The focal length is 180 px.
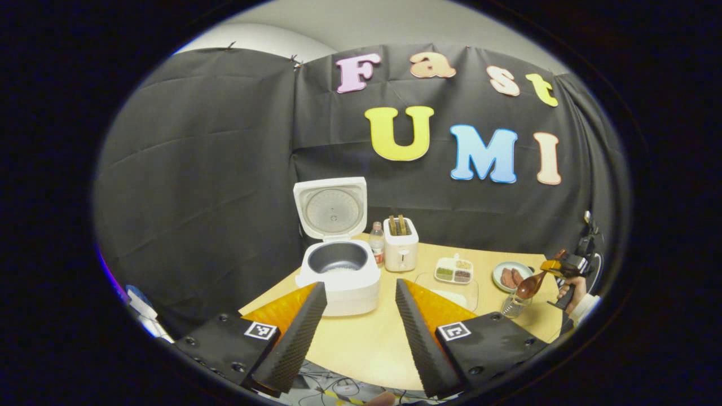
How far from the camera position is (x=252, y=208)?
0.92 meters

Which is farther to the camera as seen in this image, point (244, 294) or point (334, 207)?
point (244, 294)

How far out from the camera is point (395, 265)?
70.0 centimetres

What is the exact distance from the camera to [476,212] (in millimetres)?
802

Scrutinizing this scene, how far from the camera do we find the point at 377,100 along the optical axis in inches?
32.00

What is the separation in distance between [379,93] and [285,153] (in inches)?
28.97

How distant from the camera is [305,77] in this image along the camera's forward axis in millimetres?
950

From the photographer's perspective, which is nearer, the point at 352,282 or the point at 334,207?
the point at 352,282

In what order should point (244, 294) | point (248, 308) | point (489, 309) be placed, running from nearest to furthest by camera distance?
point (489, 309) < point (248, 308) < point (244, 294)

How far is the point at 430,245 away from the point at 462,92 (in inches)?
37.03

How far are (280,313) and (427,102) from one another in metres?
0.99

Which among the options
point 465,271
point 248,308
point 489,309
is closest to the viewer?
point 489,309

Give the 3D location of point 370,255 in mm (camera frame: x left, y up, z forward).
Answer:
(-36, -194, 600)

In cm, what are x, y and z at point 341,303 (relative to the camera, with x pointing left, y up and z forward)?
(5.6, -33.0, 46.1)

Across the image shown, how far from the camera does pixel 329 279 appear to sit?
48.0cm

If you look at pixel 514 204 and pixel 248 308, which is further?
pixel 514 204

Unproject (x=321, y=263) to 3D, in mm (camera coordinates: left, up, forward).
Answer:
(150, -256, 658)

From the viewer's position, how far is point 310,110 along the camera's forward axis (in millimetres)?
1020

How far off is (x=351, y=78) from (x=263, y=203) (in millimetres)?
1025

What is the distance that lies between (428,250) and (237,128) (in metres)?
1.29

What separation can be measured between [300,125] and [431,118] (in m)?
0.85

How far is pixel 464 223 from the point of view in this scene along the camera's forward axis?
0.85 metres

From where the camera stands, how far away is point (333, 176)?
109.7 cm
